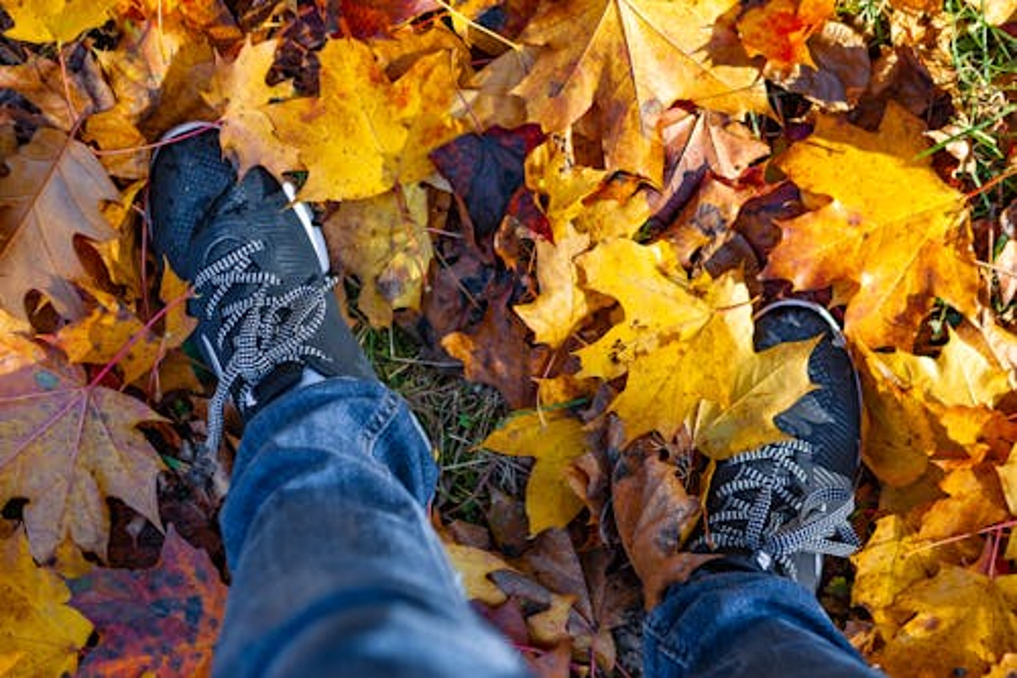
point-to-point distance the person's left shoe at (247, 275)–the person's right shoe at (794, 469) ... 41 centimeters
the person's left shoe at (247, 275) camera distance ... 103 centimeters
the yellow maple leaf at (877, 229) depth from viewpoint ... 95 centimeters
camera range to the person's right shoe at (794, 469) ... 102 centimeters
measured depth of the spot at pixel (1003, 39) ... 101 centimeters
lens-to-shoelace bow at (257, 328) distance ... 100 centimeters
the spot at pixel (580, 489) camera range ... 98 centimeters
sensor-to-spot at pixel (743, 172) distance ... 99 centimeters
